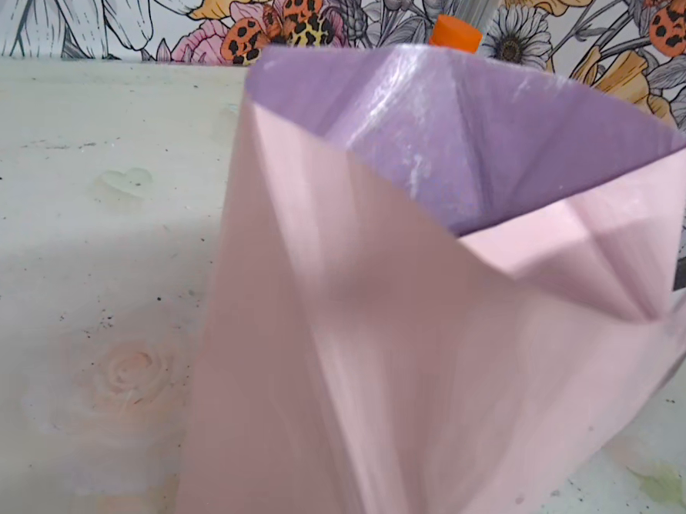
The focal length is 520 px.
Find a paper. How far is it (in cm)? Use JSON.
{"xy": [389, 392], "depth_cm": 8.9}
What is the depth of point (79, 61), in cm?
46.6
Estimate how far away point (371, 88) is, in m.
0.134
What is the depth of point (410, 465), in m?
0.090
